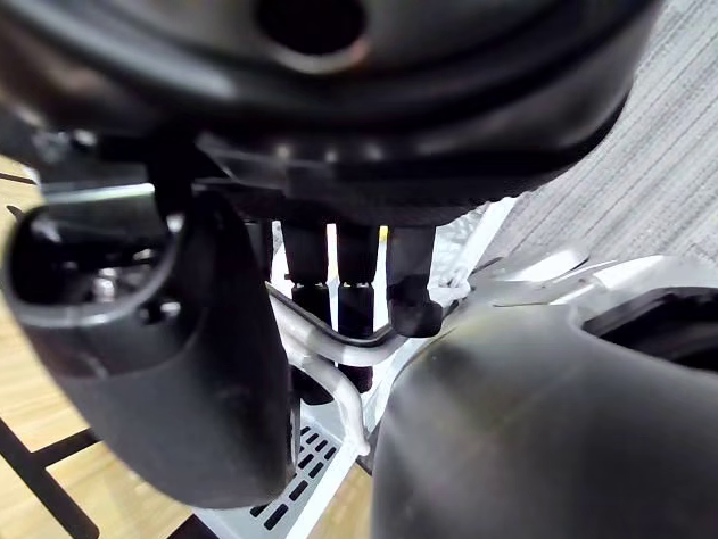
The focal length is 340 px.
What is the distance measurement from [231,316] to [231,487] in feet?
0.136

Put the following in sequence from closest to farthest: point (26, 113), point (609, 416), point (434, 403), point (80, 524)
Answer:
1. point (26, 113)
2. point (609, 416)
3. point (434, 403)
4. point (80, 524)

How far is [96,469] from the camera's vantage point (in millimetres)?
255

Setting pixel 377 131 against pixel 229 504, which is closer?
pixel 377 131

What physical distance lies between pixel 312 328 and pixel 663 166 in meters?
0.689

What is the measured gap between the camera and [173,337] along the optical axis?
45mm

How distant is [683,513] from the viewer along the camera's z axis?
1.72 inches

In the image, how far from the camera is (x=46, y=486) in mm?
224

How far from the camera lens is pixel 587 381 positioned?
0.233 feet

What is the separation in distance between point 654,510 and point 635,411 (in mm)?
20

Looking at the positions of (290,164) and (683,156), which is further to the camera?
(683,156)

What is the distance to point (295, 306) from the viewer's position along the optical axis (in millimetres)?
114

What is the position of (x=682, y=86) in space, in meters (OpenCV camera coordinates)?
(0.508, -0.287, 0.527)

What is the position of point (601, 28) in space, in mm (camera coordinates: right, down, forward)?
(29, -29, 40)

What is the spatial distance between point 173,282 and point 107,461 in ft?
1.034

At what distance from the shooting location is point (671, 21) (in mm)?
523

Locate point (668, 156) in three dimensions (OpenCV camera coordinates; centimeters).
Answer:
(49.3, -18.1, 53.9)

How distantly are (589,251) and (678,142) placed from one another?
21.0 centimetres

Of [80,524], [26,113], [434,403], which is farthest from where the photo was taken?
[80,524]

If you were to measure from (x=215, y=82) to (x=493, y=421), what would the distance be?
78 millimetres

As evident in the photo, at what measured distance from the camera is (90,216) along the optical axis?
4.5 centimetres

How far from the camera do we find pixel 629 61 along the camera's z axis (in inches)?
1.85

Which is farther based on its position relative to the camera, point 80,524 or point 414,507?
point 80,524
